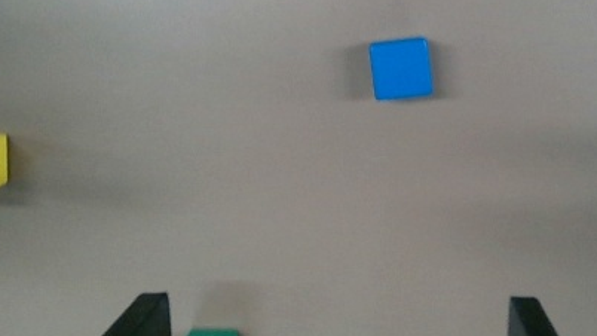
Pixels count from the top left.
the small matte blue cube at (401, 66) camera range (inches) = 19.5
the small matte blue cube at (401, 66) width, estimated (inches) = 2.0
